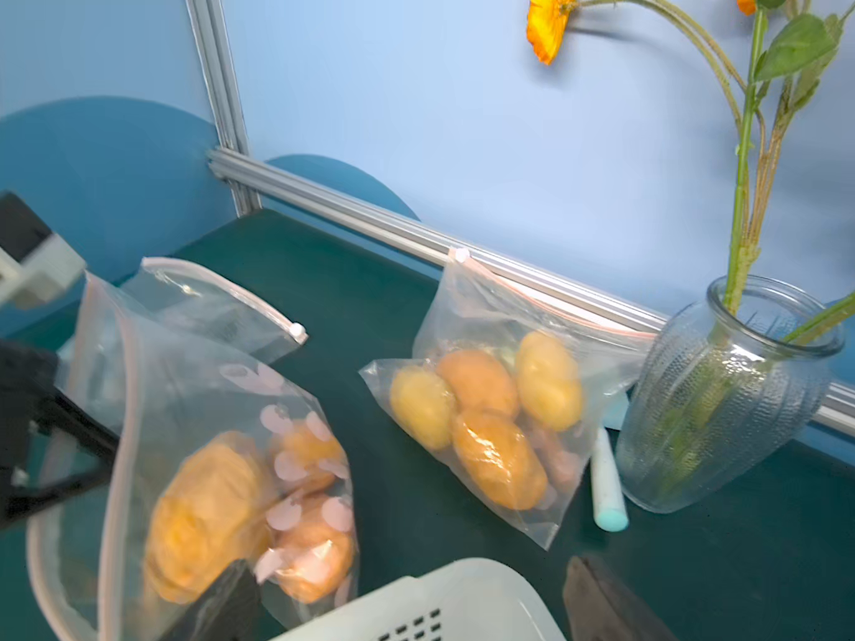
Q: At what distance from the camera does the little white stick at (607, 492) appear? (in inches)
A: 14.6 inches
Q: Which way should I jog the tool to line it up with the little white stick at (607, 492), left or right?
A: Right
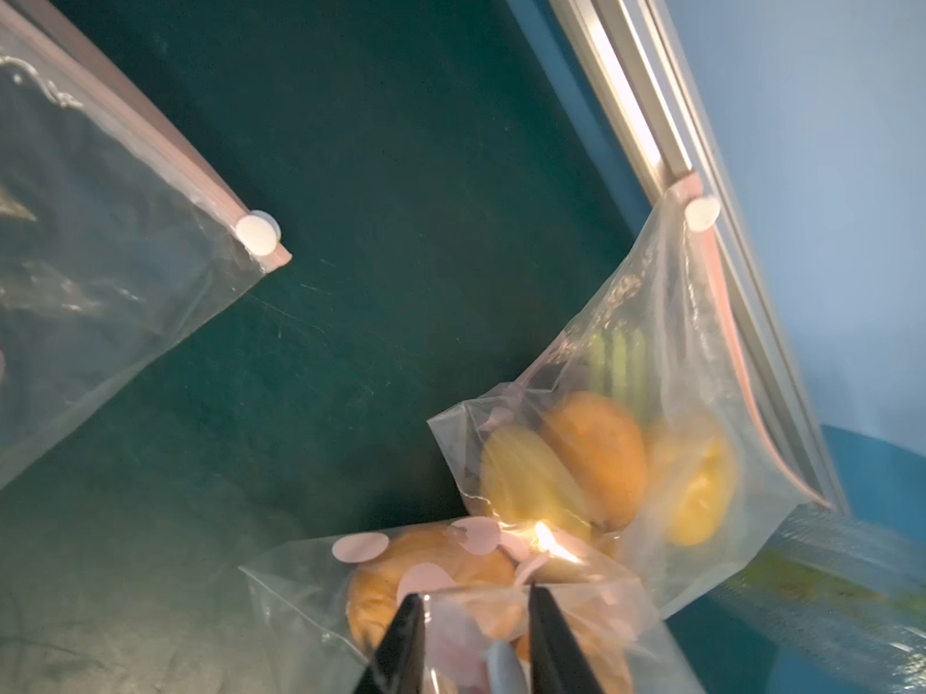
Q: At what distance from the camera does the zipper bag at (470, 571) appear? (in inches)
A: 6.1 inches
